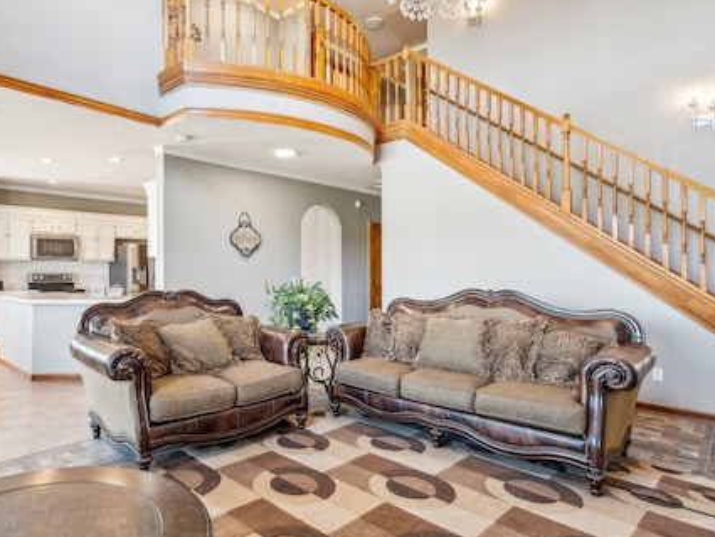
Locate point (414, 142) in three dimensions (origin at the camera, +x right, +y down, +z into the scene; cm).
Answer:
(61, -146, 545)

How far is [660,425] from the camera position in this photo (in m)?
4.07

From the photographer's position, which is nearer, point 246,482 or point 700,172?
point 246,482

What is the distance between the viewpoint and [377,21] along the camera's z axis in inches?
293

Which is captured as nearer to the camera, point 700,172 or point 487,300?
point 487,300

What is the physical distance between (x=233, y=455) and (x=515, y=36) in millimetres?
5913

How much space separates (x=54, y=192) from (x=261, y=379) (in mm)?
6319

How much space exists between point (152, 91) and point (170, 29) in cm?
67

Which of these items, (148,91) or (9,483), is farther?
(148,91)

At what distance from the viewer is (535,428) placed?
295cm

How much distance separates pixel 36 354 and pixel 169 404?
123 inches

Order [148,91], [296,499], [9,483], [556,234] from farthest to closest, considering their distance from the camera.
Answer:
[556,234] > [148,91] > [296,499] > [9,483]

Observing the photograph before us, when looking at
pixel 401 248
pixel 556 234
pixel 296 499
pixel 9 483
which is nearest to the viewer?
pixel 9 483

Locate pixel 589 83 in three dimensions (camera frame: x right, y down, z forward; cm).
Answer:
(256, -211, 568)

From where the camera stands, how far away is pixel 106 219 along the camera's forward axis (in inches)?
305

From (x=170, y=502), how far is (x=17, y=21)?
367 cm

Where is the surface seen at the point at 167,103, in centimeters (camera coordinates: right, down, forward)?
(-175, -151, 396)

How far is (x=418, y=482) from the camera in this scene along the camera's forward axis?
2723 mm

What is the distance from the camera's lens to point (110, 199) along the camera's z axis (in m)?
7.92

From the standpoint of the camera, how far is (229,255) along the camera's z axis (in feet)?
18.1

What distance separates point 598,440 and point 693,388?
211 cm

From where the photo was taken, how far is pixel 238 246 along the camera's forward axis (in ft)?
18.4

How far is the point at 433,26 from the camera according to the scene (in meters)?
6.69
